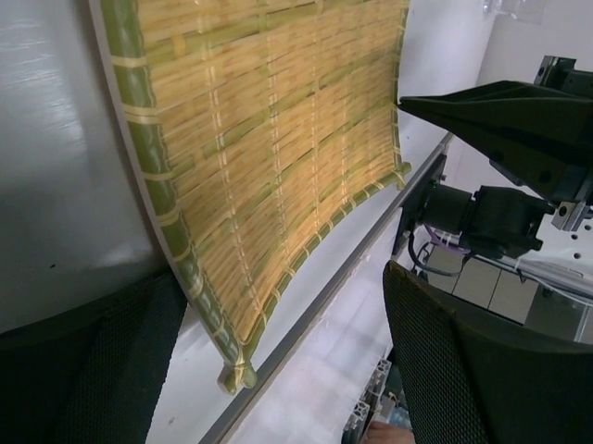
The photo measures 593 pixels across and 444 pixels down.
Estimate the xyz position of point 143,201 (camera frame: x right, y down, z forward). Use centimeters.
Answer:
(-4.8, -0.8, 11.3)

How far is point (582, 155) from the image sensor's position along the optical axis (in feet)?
0.607

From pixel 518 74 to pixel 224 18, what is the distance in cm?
68.4

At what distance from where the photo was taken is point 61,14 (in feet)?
0.252

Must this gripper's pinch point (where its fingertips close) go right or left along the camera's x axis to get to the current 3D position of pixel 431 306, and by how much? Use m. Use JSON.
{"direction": "right", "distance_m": 0.042}

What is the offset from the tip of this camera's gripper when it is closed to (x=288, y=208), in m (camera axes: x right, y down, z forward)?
(0.002, -0.025, 0.036)

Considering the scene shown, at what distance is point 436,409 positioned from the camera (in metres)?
0.092

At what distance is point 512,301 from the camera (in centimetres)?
400.3

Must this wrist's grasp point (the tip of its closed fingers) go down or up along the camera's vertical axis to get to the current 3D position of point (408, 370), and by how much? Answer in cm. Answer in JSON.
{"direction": "down", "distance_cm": 3.0}

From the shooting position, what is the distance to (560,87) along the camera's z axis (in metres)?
0.232

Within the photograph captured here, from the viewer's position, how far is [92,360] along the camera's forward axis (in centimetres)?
8.2

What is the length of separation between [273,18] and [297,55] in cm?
2.3

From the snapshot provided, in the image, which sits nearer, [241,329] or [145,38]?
[145,38]

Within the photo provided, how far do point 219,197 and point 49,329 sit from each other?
7.2 centimetres

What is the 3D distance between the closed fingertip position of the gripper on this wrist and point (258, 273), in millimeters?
27

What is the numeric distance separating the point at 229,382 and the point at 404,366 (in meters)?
0.084

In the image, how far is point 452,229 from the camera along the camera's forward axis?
0.496 meters

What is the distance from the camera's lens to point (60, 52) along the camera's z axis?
7.9cm

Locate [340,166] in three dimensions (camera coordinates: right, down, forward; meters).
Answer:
(0.027, -0.036, 0.227)

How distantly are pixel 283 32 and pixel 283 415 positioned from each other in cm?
31.1

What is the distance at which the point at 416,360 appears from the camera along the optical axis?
0.352 feet

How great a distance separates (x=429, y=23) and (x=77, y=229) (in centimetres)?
31.1

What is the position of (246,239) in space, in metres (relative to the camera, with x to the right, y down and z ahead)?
(-0.022, 0.006, 0.158)

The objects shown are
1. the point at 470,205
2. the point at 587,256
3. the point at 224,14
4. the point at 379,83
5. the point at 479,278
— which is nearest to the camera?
the point at 224,14

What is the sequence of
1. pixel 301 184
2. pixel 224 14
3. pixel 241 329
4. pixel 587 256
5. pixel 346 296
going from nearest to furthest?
pixel 224 14 < pixel 241 329 < pixel 301 184 < pixel 346 296 < pixel 587 256

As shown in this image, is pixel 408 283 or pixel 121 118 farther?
pixel 408 283

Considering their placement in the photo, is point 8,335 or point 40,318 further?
point 40,318
